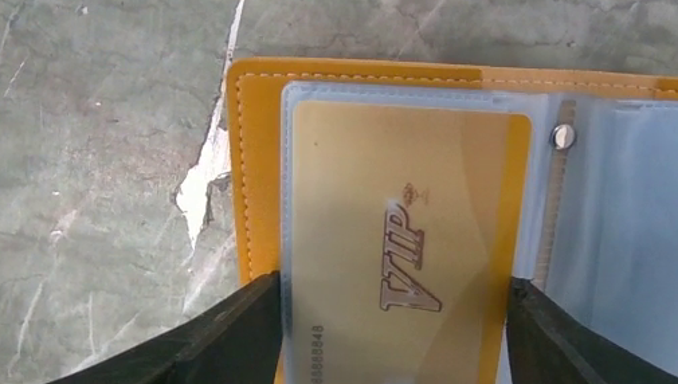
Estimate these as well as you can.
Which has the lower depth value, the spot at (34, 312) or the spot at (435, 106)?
The spot at (435, 106).
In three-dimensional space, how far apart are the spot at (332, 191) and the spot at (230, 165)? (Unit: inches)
1.2 inches.
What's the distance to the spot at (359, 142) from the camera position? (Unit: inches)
5.2 inches.
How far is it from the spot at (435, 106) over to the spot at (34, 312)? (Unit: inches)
4.8 inches.
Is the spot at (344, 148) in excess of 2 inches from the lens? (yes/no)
Yes.
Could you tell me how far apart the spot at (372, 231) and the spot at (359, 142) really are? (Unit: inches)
0.8 inches.
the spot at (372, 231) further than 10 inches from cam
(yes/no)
No.
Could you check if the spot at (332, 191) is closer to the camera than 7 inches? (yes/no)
Yes.
